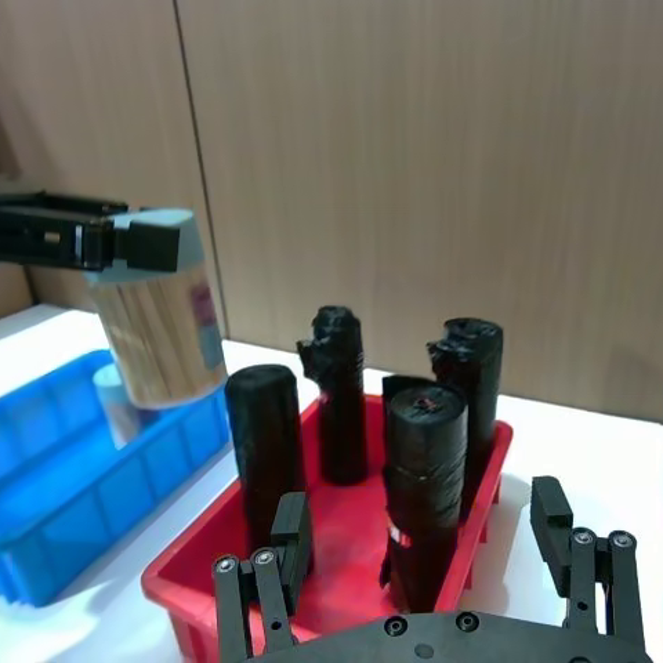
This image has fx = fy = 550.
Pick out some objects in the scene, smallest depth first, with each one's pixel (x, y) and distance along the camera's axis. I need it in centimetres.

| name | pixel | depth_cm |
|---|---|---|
| black wrapped cylinder | [423, 473] | 30.6 |
| black wrapped cylinder | [261, 399] | 32.8 |
| red plastic basket | [343, 590] | 38.7 |
| black wrapped cylinder | [467, 358] | 39.3 |
| black wrapped cylinder | [333, 358] | 43.5 |

